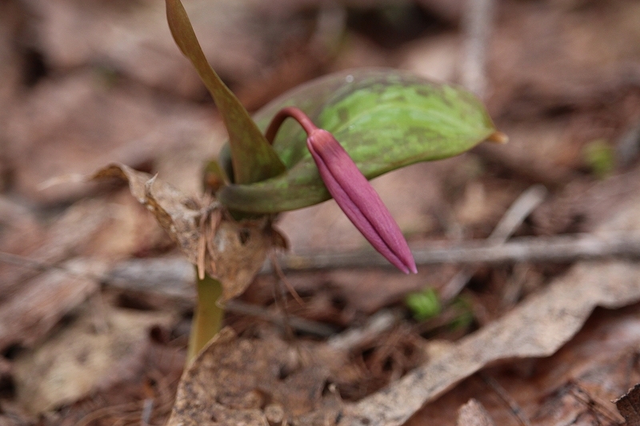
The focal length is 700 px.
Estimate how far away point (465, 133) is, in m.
0.155
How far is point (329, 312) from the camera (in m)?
0.215
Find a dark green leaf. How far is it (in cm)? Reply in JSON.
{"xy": [364, 131], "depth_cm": 15.3}
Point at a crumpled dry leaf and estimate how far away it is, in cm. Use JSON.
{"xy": [194, 236], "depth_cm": 16.0}
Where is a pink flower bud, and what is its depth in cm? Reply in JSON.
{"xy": [351, 191], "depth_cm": 14.4}
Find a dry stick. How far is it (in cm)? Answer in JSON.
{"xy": [498, 235], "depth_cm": 22.9}
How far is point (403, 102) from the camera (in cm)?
15.7
